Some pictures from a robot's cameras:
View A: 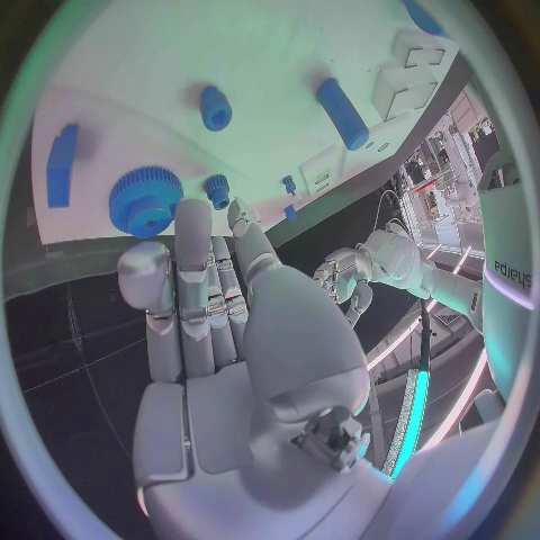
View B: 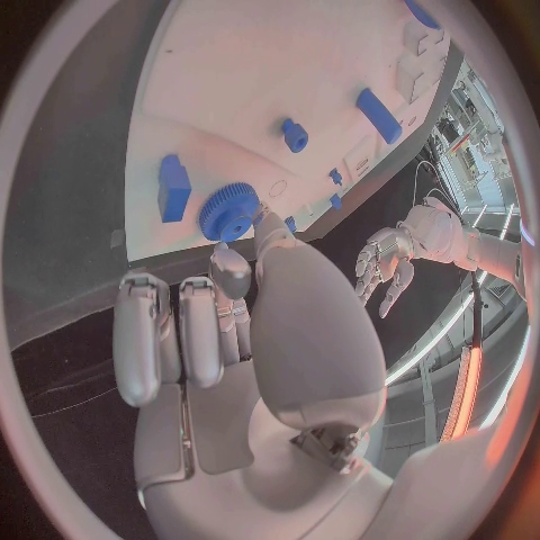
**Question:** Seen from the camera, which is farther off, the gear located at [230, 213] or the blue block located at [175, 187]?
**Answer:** the gear

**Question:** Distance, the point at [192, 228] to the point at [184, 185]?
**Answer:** approximately 94 millimetres

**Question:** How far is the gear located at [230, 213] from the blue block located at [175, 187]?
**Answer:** approximately 76 millimetres

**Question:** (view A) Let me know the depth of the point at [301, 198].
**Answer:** approximately 311 millimetres

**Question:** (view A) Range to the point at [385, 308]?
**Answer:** approximately 1135 millimetres

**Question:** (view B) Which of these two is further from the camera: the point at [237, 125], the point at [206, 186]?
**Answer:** the point at [206, 186]

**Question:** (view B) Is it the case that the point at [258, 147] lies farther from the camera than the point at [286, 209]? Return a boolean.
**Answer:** false

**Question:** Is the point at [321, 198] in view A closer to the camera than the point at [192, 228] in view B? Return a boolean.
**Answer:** false

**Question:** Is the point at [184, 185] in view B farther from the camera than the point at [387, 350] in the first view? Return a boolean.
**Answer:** false

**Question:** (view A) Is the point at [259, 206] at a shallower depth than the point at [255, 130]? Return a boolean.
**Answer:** false

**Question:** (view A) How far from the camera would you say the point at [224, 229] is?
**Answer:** approximately 259 millimetres

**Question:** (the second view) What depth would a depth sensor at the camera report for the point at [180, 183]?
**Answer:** approximately 65 millimetres

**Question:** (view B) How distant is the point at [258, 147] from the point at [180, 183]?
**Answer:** approximately 73 millimetres

